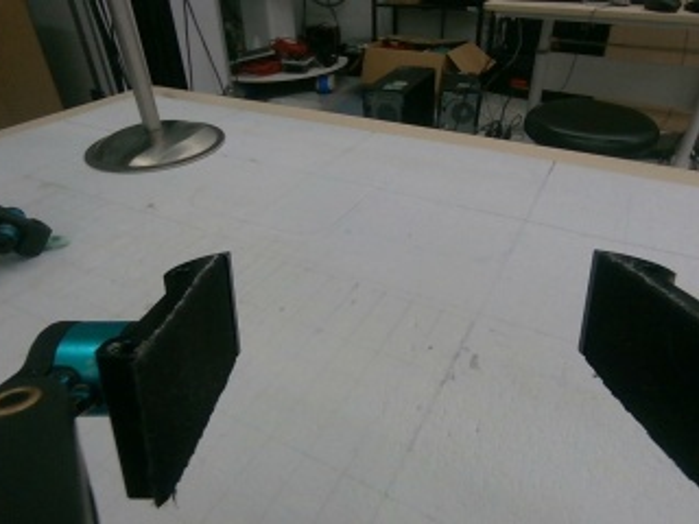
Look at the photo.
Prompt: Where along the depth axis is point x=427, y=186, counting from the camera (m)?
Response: 0.43 meters.

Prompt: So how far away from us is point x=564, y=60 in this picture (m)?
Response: 1.82 meters.

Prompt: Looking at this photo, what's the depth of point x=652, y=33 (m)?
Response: 2.00 meters.

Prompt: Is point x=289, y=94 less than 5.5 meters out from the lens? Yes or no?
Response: Yes.

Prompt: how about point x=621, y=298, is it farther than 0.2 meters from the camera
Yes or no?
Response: No.

